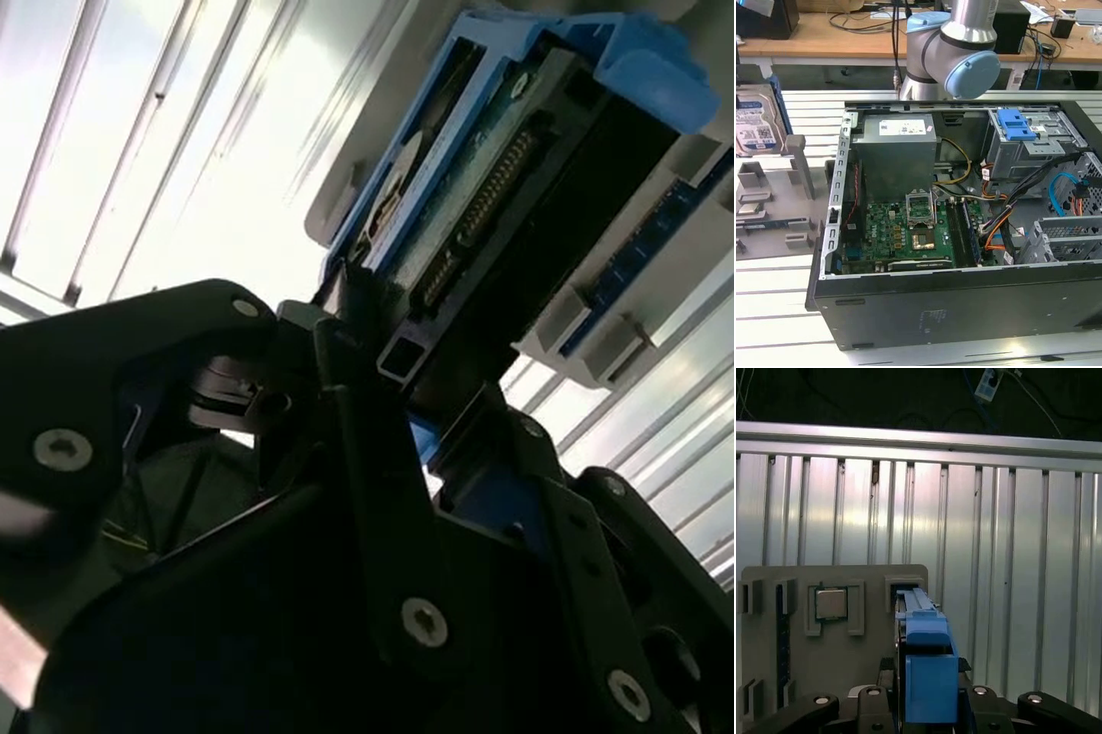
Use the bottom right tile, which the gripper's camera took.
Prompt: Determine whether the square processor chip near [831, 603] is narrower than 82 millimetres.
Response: yes

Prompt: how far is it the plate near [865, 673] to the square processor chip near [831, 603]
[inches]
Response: about 3.4 inches

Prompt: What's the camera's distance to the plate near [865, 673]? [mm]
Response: about 335 millimetres

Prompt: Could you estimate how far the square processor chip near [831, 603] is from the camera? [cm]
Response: about 32.8 centimetres

